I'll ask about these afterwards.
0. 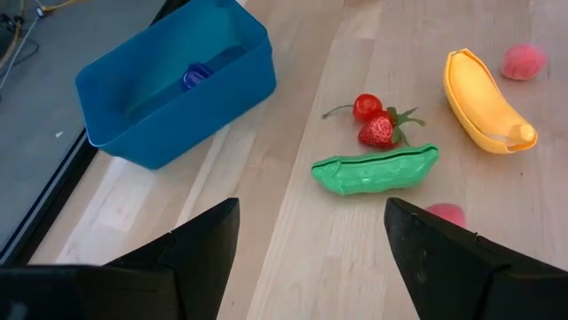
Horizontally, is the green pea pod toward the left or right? Right.
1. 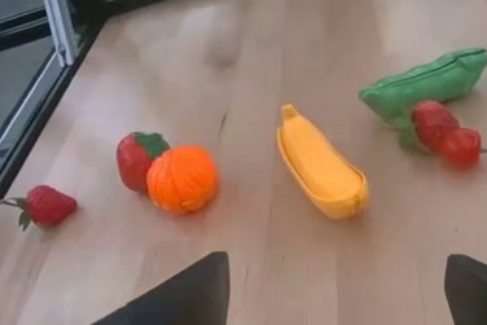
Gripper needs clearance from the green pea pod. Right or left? Left.
